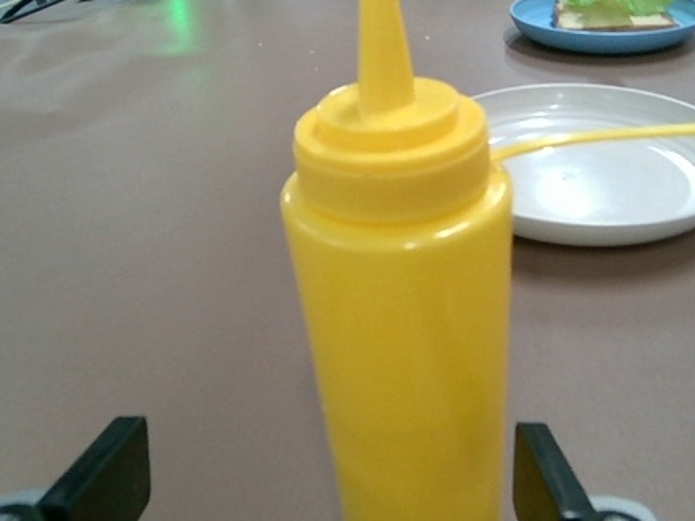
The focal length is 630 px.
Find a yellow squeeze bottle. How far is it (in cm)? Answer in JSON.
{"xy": [397, 195], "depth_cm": 10.4}
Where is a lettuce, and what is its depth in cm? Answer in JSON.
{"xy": [608, 2], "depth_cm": 61.8}
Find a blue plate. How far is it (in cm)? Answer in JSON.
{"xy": [687, 12], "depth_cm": 63.3}
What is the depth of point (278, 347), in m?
0.285
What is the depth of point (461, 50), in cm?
64.0
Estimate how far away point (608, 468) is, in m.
0.220
